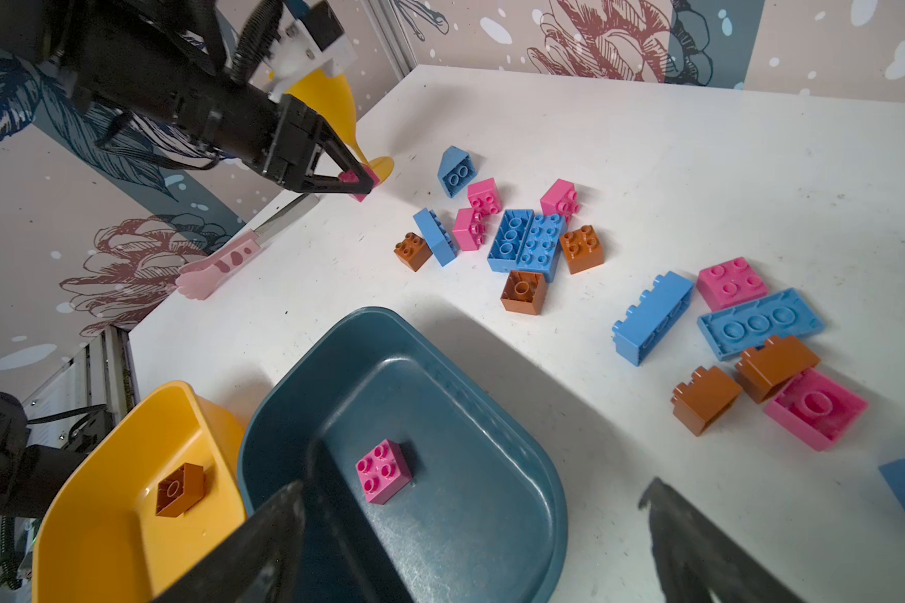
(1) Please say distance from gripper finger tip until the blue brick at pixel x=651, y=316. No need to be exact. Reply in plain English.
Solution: The separation between the fingertips and the blue brick at pixel x=651, y=316 measures 20 centimetres.
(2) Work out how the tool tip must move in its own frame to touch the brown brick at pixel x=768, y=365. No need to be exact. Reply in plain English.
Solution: The fingertips will meet the brown brick at pixel x=768, y=365 after a gripper-frame move of 18 centimetres to the right, 4 centimetres down and 11 centimetres forward.
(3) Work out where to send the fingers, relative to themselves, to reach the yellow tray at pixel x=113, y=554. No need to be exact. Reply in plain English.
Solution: Your fingertips get to the yellow tray if you move the hand 33 centimetres to the left, 25 centimetres down and 13 centimetres forward.
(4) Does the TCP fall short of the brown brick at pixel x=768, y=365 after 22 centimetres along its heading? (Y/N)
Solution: N
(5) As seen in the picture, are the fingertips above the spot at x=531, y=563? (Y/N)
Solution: Y.
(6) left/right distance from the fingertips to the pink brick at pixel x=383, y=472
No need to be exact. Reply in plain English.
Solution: The lateral move that lines the hand up with the pink brick at pixel x=383, y=472 is 7 centimetres to the left.
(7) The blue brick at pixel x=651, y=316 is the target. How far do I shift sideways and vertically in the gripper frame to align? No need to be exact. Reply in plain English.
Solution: The alignment correction needed for the blue brick at pixel x=651, y=316 in the gripper's frame is 13 centimetres to the right and 3 centimetres down.
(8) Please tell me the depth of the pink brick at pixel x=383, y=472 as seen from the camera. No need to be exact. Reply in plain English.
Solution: The camera is separated from the pink brick at pixel x=383, y=472 by 27 centimetres.
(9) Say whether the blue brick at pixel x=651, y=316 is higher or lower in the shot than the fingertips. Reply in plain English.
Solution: In the shot, the blue brick at pixel x=651, y=316 appears higher than the fingertips.
